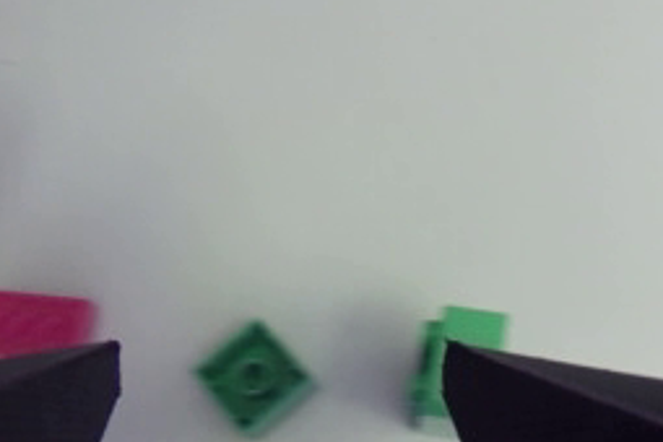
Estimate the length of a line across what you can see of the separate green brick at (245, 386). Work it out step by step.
Physical size ≈ 3.2 cm
Edge pixels: (223, 407), (287, 350)
Size in pixels = √((287 − 223)² + (407 − 350)²) = 86 px
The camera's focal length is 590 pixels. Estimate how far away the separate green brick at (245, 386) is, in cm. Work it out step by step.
Distance from the camera = focal length × physical size ÷ size in pixels = 590 × 3.2 ÷ 86 = 22.0 cm
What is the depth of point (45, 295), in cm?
26.0
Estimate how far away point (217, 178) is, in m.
0.27
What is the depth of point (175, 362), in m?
0.23
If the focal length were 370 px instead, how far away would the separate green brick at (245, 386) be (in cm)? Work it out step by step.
Distance from the camera = focal length × physical size ÷ size in pixels = 370 × 3.2 ÷ 86 = 13.8 cm
